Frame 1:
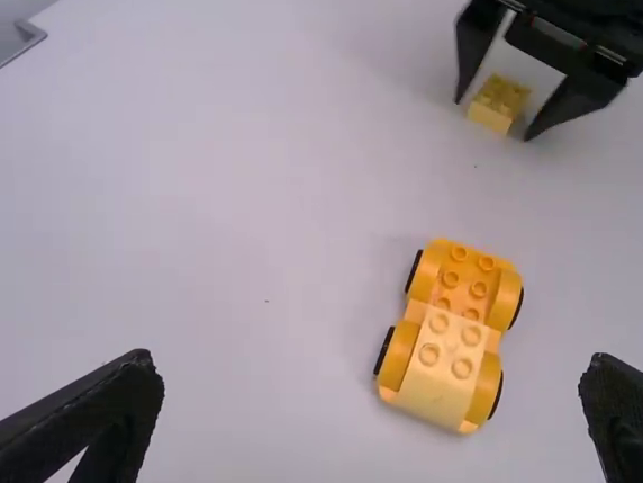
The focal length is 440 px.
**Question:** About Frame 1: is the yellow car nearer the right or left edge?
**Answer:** right

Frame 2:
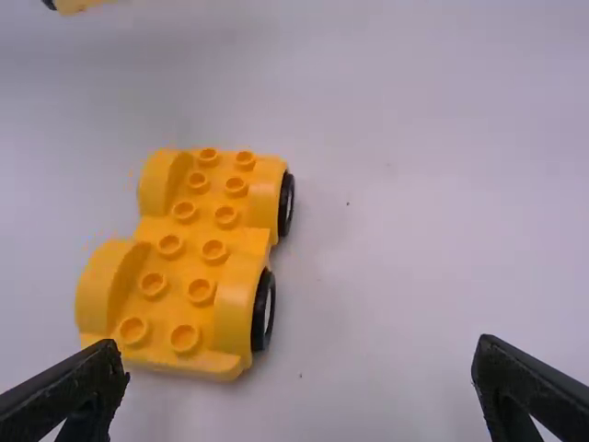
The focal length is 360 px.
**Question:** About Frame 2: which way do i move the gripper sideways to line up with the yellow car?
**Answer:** left

